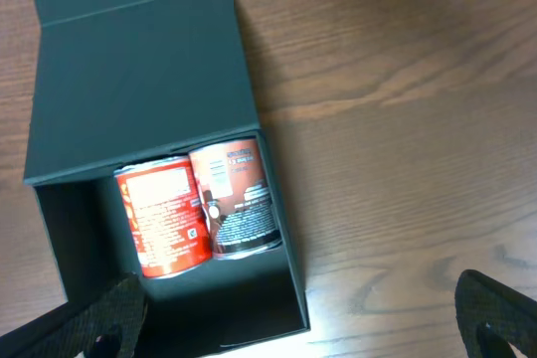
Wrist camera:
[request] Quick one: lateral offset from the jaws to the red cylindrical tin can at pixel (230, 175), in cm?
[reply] left by 5.6cm
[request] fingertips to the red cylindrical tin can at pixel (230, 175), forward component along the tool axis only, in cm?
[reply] 18.1cm
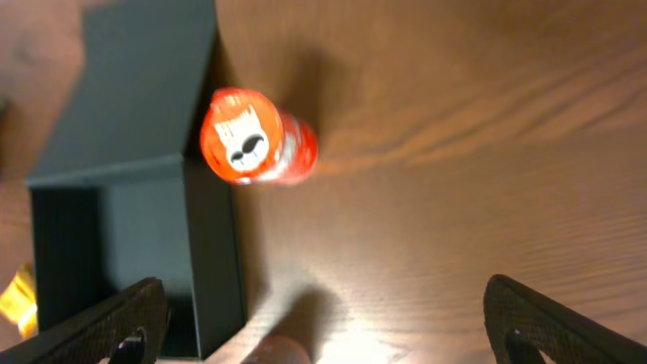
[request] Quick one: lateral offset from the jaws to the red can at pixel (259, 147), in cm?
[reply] left by 4.9cm
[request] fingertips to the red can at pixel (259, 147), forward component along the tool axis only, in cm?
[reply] 17.1cm
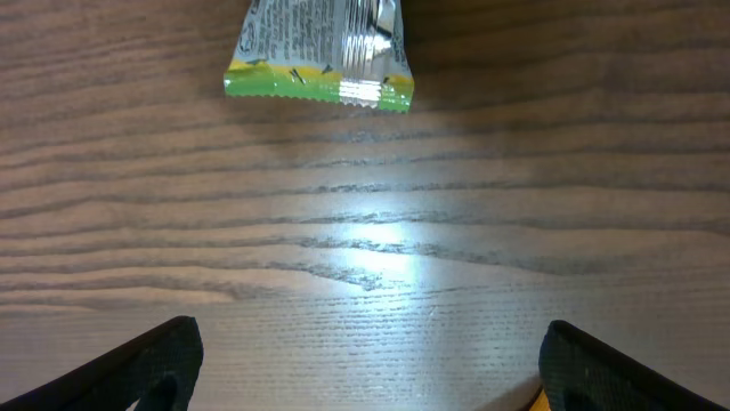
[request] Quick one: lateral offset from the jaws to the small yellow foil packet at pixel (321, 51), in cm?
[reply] left by 1.2cm
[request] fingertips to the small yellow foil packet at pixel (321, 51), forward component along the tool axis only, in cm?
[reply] 4.2cm
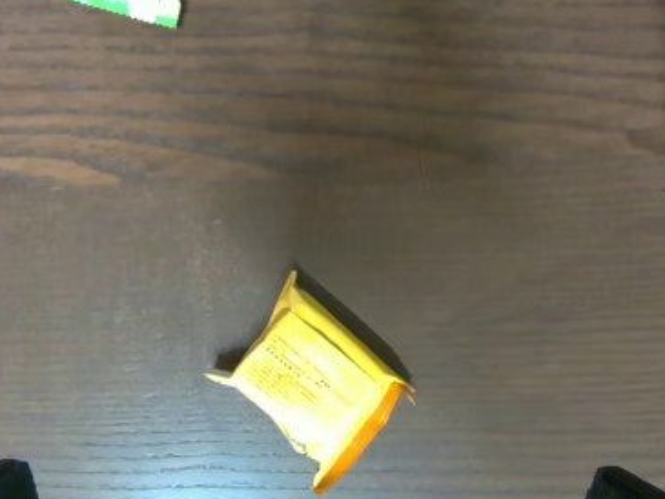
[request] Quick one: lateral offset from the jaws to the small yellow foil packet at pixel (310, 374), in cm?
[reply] right by 0.3cm
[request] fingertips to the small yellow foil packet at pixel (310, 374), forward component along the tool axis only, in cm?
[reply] 13.1cm
